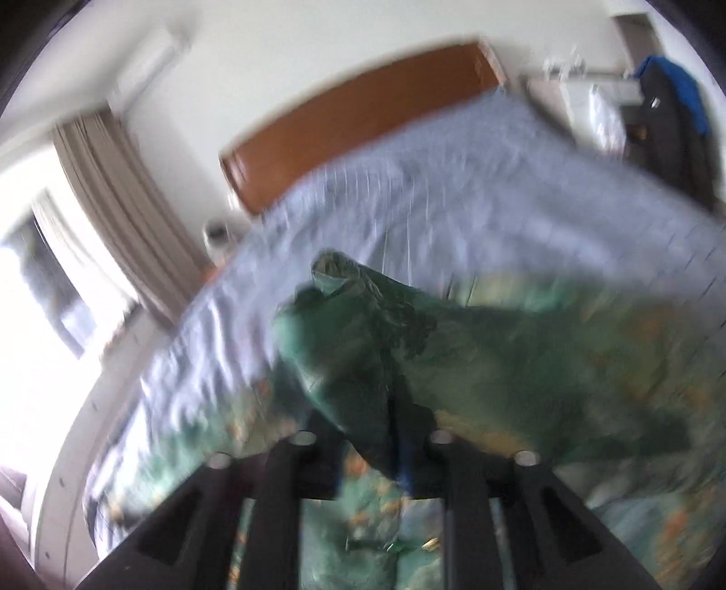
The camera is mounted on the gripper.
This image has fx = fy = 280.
dist the point at (543,167) to the point at (306,96), in cm? Just the number.
142.7

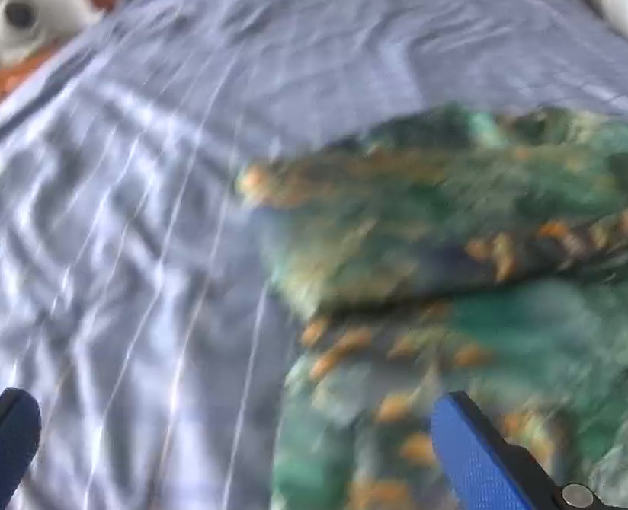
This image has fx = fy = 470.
dist the point at (332,366) to the point at (397,320), in cm? Just the number.
6.0

